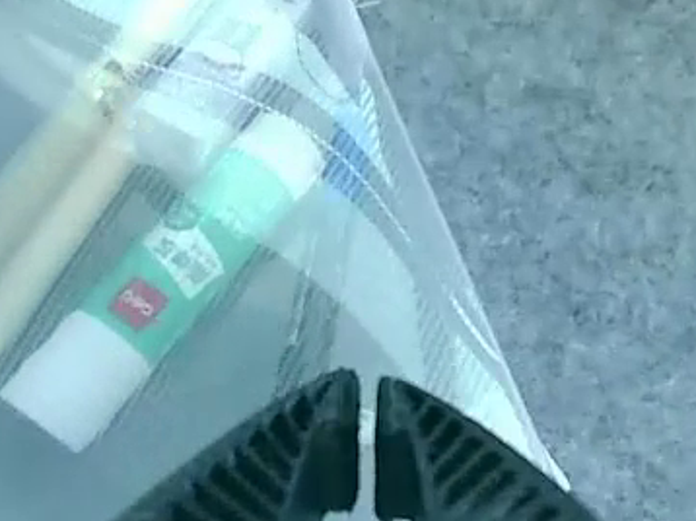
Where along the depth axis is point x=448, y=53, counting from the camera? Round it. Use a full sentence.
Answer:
The camera is separated from point x=448, y=53 by 24 cm.
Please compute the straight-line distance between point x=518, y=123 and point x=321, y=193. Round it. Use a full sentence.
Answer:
From point x=518, y=123 to point x=321, y=193 it is 6 cm.
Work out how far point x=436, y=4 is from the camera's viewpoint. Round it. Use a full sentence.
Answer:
Seen from the camera, point x=436, y=4 lies at a depth of 24 cm.
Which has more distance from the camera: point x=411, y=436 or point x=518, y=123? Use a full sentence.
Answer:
As for point x=518, y=123 and point x=411, y=436, the farther away is point x=518, y=123.
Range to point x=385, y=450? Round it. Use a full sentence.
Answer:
The distance from the camera to point x=385, y=450 is 12 cm.
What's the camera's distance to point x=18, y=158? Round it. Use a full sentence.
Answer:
The distance from the camera to point x=18, y=158 comes out to 20 cm.
